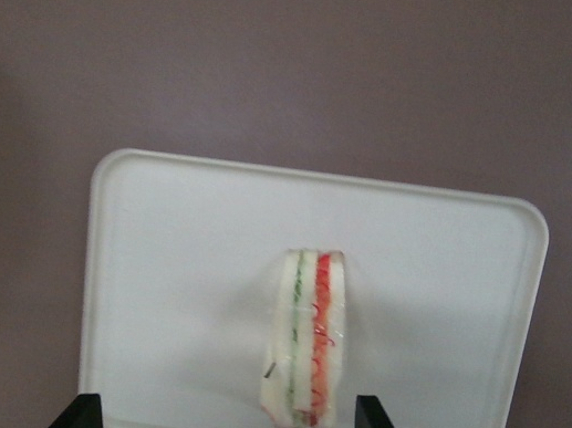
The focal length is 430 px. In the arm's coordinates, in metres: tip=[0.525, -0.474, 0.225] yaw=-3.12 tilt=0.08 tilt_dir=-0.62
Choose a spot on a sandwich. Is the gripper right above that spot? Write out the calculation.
Sandwich: at (307, 337)
Spot straight below the gripper: (265, 295)
Offset right in the image: about 0.034 m
Offset up in the image: about -0.021 m
Image right, in the arm's axes = (cos(yaw), sin(yaw)) = (cos(-3.12), sin(-3.12)) = (-1.000, -0.022)
Image up, in the arm's axes = (-sin(yaw), cos(yaw)) = (0.022, -1.000)
Move = offset right * image right + offset up * image up = 0.034 * (-1.000, -0.022) + (-0.021) * (0.022, -1.000) = (-0.034, 0.020) m
Target = tip + move = (0.525, -0.474) + (-0.034, 0.020) = (0.491, -0.454) m
Length of the move = sqrt((-0.034)^2 + 0.020^2) = 0.039 m
Lined up (within 0.02 m)? 0.039 >= 0.02, so no
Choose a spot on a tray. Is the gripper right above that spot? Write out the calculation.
Tray: at (162, 269)
Spot straight below the gripper: (265, 295)
Offset right in the image: about -0.091 m
Offset up in the image: about 0.024 m
Image right, in the arm's axes = (cos(yaw), sin(yaw)) = (cos(-3.12), sin(-3.12)) = (-1.000, -0.022)
Image up, in the arm's axes = (-sin(yaw), cos(yaw)) = (0.022, -1.000)
Move = offset right * image right + offset up * image up = -0.091 * (-1.000, -0.022) + 0.024 * (0.022, -1.000) = (0.092, -0.022) m
Target = tip + move = (0.525, -0.474) + (0.092, -0.022) = (0.617, -0.496) m
Length of the move = sqrt(0.092^2 + (-0.022)^2) = 0.095 m
Lined up (within 0.02 m)? 0.095 >= 0.02, so no
